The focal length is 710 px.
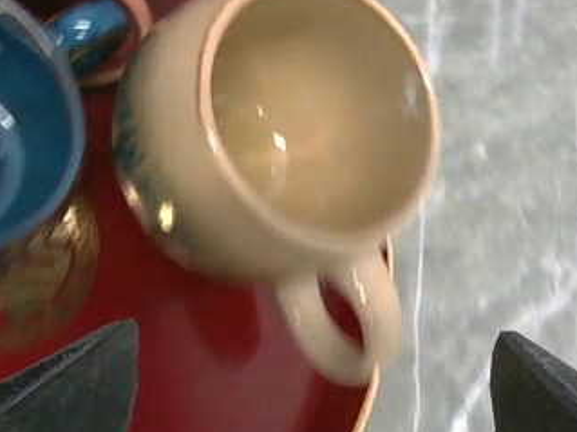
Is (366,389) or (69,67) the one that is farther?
(366,389)

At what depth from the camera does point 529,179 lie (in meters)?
0.38

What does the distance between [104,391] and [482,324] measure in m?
0.26

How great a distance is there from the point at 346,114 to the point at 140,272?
0.316 ft

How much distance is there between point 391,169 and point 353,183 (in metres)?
0.01

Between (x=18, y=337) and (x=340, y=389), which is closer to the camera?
(x=18, y=337)

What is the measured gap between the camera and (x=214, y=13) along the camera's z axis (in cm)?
20.0

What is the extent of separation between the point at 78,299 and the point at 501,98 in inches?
9.57

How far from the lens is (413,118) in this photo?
0.773 ft

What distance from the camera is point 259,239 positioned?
20.3cm

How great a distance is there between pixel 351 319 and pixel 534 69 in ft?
0.70

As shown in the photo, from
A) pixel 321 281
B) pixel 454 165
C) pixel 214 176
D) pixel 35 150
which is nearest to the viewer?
pixel 214 176

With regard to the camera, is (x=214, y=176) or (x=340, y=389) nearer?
(x=214, y=176)

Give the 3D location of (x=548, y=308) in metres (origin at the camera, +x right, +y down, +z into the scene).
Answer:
(0.142, 0.050, 0.374)

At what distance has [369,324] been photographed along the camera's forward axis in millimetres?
227

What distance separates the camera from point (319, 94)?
0.25 m

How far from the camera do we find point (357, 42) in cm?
23.5

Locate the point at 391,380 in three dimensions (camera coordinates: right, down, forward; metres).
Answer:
(0.048, 0.076, 0.321)

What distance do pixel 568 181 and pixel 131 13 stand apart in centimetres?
26.4

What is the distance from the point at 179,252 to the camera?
0.736ft

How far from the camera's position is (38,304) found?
25.1 centimetres

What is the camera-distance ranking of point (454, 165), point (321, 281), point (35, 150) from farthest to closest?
point (454, 165) → point (321, 281) → point (35, 150)

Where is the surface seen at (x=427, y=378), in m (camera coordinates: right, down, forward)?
(0.067, 0.078, 0.331)
